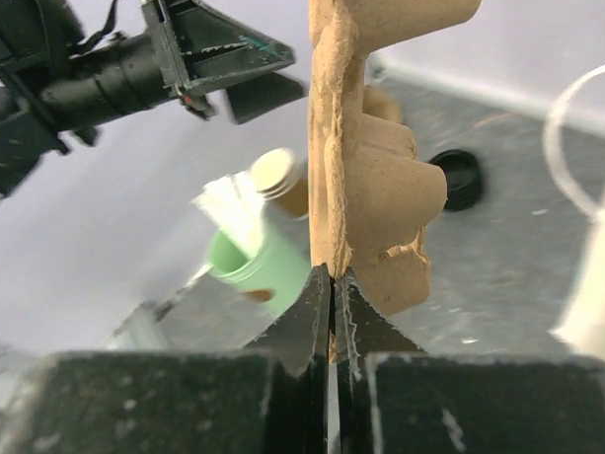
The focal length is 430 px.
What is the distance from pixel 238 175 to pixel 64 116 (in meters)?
0.253

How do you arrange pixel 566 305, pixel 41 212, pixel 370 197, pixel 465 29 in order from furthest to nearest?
1. pixel 41 212
2. pixel 465 29
3. pixel 566 305
4. pixel 370 197

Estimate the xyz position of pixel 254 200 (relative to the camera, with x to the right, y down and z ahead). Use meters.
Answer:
(-0.063, -0.035, 0.574)

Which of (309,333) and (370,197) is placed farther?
(370,197)

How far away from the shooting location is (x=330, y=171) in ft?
0.451

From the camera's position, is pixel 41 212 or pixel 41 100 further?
pixel 41 212

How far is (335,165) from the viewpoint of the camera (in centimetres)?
13.6

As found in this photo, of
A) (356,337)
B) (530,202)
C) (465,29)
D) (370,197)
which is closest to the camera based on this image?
(356,337)

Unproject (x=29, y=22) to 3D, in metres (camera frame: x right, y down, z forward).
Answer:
(-0.200, -0.151, 0.329)

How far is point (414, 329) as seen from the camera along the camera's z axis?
0.571 m

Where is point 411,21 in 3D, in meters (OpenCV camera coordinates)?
(0.037, -0.069, 0.141)

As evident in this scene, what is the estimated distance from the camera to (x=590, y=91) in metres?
0.564

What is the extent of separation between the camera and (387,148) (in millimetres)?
163

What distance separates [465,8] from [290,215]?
661 mm

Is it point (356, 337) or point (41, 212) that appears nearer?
point (356, 337)

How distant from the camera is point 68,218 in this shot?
0.780m

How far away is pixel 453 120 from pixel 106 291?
74.3 cm

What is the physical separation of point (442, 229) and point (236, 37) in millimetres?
427

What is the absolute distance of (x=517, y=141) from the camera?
0.639 m

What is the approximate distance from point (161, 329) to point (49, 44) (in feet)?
2.026

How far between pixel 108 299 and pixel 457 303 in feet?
2.245

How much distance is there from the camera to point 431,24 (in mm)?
144

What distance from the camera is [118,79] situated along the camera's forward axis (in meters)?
0.353
